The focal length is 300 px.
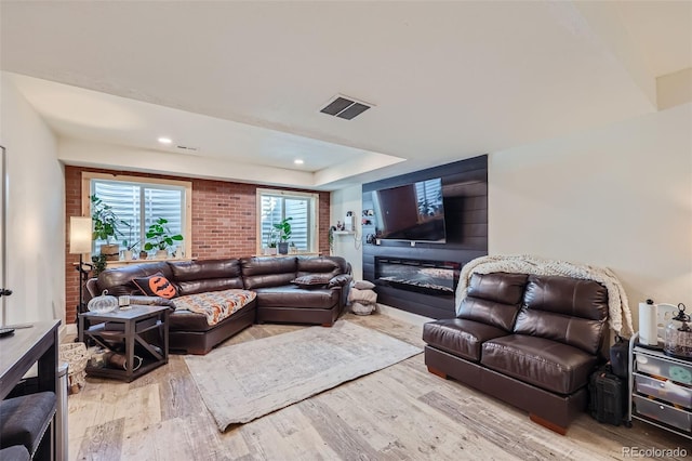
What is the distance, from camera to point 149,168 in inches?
166

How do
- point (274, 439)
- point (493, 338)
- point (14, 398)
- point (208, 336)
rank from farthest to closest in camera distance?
point (208, 336)
point (493, 338)
point (274, 439)
point (14, 398)

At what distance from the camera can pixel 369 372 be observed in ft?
9.24

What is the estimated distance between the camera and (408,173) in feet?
15.0

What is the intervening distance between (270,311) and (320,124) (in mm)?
2820

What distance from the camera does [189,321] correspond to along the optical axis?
3.21m

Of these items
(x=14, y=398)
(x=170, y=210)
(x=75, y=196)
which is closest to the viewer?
(x=14, y=398)

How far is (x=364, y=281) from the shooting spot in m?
5.12

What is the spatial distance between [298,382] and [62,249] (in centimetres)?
359

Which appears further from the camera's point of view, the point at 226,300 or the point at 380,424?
the point at 226,300

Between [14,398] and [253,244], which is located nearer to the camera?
[14,398]

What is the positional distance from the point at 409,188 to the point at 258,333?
2.76m

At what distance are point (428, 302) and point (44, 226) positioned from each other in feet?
14.7

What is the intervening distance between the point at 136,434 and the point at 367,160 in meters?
3.80

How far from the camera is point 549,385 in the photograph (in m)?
2.00

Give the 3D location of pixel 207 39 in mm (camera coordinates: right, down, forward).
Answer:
(-662, -910, 1446)

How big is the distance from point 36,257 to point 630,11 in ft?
15.9

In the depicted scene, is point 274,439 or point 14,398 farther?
point 274,439

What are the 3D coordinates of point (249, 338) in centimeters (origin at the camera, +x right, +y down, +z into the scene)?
(-120, 133, 376)

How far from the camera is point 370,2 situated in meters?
1.23

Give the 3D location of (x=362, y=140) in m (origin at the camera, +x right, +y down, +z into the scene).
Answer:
(0.17, -0.90, 3.01)

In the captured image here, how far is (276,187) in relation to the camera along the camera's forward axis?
5773 mm

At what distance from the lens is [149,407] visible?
225 cm
